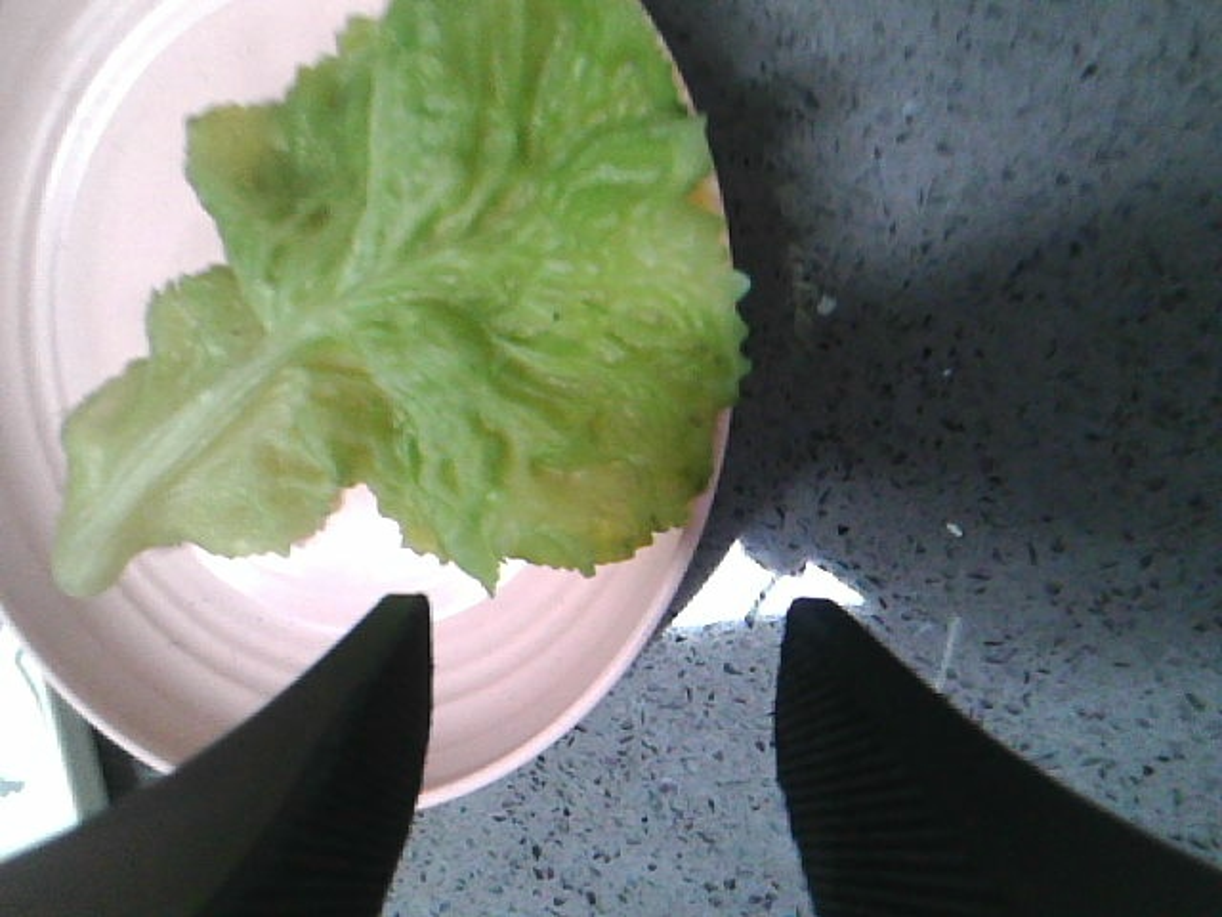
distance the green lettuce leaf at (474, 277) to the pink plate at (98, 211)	12 centimeters
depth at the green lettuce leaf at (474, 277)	17 centimeters
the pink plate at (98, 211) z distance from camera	23 centimeters
